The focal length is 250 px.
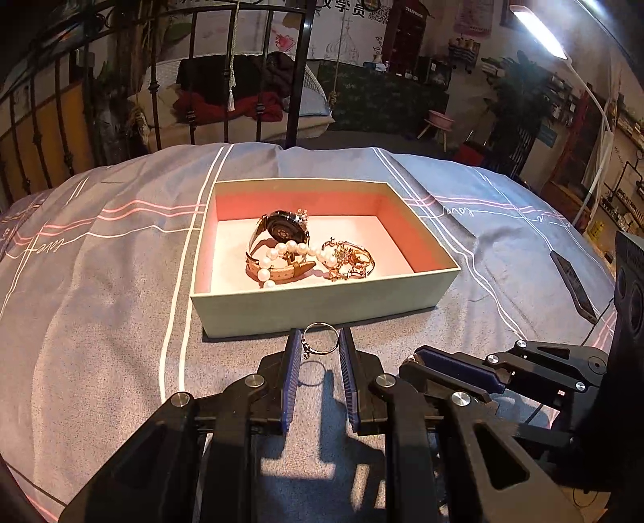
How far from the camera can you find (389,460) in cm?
4.9

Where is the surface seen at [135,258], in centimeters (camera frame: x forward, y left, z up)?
(18.7, 17.7, 1.2)

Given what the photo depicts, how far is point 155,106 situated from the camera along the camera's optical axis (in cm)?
47.3

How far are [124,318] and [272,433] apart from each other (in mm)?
163

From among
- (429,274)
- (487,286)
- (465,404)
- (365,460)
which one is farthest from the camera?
(487,286)

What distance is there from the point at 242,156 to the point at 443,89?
3.356 metres

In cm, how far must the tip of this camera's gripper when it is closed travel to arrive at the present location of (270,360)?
4.0

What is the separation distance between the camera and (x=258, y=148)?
0.392 metres

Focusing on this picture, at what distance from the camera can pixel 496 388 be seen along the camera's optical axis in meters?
0.093

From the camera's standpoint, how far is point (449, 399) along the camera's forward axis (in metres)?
0.066

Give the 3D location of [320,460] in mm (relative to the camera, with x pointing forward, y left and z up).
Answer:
(112, 1, -108)

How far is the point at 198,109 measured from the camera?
931 millimetres

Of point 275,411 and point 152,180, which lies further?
point 152,180

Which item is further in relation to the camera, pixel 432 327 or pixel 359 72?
pixel 359 72

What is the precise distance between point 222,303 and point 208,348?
4.3 cm

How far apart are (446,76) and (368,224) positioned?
346.4 cm

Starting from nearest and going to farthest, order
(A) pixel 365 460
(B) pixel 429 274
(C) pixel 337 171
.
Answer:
(A) pixel 365 460
(B) pixel 429 274
(C) pixel 337 171

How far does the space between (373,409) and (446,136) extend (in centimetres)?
333.5

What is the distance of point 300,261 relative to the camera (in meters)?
0.206

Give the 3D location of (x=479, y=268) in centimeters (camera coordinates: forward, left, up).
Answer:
(26.1, -19.4, 0.4)

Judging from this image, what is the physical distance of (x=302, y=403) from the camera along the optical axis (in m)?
0.137

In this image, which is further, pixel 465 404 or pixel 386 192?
pixel 386 192

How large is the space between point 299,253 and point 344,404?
4.86 inches

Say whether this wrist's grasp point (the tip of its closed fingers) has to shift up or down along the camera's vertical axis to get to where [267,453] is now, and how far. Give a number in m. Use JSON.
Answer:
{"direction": "down", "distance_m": 0.068}

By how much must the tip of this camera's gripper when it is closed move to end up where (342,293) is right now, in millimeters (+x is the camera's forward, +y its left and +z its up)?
(27, -14, 21)

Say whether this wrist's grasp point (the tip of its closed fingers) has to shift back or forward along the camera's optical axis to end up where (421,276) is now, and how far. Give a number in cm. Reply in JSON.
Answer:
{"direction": "forward", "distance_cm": 3.7}

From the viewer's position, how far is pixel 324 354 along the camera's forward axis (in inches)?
6.46
